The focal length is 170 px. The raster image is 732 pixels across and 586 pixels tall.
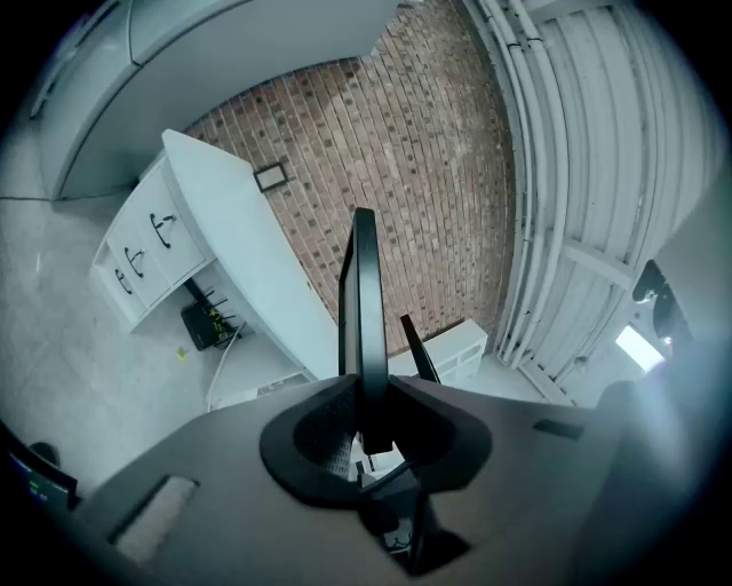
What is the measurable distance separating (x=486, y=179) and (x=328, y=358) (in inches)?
59.66

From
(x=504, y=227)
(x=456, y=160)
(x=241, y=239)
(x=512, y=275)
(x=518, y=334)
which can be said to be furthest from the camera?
(x=518, y=334)

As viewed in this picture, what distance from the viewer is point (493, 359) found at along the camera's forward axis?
7.396ft

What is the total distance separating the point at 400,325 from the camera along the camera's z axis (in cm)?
143.0

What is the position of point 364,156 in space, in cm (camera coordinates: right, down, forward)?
(-2.6, -71.2, 77.7)

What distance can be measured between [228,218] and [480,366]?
10.104ft

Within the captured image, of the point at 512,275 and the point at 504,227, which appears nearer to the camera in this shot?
the point at 504,227

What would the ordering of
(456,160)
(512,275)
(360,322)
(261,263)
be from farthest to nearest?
(512,275) → (456,160) → (261,263) → (360,322)

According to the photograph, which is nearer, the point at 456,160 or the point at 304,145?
the point at 304,145

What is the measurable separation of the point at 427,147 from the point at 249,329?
1.535 meters

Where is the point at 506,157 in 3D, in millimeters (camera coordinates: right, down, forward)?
(998, -979, 873)

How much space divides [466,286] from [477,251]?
1.048 feet

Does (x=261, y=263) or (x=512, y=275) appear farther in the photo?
(x=512, y=275)

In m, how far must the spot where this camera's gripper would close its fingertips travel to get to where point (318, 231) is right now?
0.955

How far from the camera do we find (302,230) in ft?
2.977

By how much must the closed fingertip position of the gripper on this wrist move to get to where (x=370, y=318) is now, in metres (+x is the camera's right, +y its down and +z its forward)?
(-0.007, -0.036, 0.000)

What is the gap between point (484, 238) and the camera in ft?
3.865

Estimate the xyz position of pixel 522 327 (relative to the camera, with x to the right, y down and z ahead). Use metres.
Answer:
(1.728, 0.413, 1.566)

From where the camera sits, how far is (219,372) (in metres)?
0.664

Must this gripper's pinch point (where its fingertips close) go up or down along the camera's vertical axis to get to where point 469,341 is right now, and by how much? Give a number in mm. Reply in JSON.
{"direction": "down", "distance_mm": 419}

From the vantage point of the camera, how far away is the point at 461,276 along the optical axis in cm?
131.3

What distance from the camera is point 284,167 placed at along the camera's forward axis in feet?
2.368

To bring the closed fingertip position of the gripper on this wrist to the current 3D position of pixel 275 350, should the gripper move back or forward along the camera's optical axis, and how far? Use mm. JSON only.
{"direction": "forward", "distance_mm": 639}

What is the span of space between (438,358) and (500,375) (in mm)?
1571

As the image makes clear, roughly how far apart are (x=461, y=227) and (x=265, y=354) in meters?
1.417

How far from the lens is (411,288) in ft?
4.143

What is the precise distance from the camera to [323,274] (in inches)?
41.81
